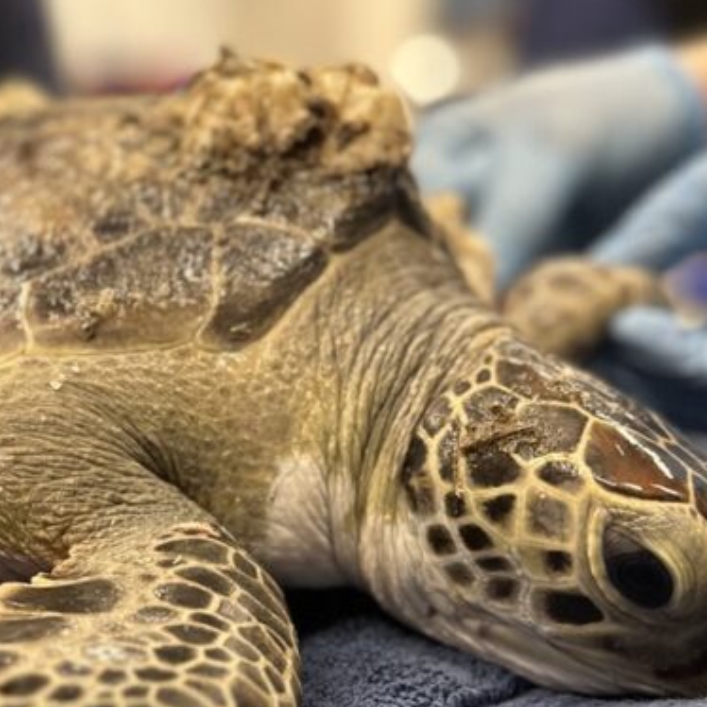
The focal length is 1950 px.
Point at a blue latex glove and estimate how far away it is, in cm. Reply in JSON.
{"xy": [562, 150], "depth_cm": 67.8}
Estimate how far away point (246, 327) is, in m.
0.502
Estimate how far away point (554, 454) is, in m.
0.475
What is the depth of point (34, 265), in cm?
50.1
